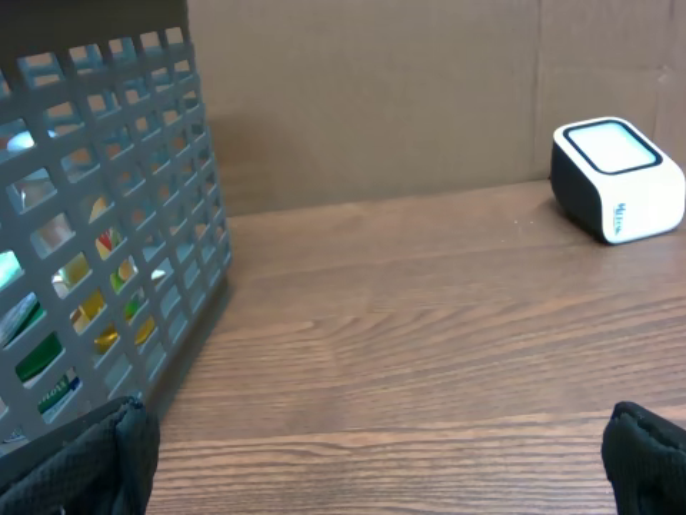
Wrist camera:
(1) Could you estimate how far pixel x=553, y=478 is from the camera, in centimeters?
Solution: ~25 centimeters
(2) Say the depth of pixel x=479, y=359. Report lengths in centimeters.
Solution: ~33 centimeters
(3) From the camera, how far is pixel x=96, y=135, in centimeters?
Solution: ~26 centimeters
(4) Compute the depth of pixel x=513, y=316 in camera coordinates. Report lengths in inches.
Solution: ~14 inches
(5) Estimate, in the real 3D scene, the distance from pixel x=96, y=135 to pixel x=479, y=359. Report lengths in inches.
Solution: ~11 inches
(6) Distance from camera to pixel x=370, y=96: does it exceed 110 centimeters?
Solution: nope
